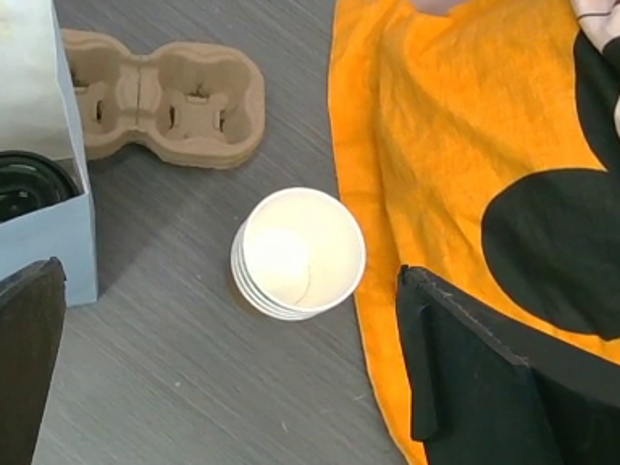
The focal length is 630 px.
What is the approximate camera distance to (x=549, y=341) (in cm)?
10.2

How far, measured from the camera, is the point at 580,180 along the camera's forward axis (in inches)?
17.72

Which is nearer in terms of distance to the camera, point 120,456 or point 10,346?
point 10,346

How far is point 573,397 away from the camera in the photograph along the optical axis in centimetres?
7.6

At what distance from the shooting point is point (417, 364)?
13.5 cm

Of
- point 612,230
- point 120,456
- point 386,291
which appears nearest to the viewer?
point 612,230

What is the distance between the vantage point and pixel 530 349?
9.7 centimetres

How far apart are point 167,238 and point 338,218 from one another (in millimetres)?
170

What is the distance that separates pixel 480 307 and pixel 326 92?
539mm

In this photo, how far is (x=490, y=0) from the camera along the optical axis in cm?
56.4

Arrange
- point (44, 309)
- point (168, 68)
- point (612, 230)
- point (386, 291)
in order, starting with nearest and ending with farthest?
point (44, 309)
point (612, 230)
point (168, 68)
point (386, 291)

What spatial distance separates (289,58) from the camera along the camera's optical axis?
0.631 m

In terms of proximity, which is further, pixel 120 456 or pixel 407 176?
pixel 407 176

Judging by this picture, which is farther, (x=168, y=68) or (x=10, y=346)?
(x=168, y=68)

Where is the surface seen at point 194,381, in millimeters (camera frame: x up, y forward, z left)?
(-123, 519, 96)

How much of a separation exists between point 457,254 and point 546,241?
70 mm

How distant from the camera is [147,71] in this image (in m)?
0.514

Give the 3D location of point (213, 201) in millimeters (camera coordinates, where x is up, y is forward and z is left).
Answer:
(29, 566, 87)

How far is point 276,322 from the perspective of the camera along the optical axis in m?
0.555

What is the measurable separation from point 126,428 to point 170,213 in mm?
182

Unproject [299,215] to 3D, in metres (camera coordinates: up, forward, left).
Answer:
(0.012, 0.447, 0.008)

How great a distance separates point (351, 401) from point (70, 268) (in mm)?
283

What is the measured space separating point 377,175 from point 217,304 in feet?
0.637
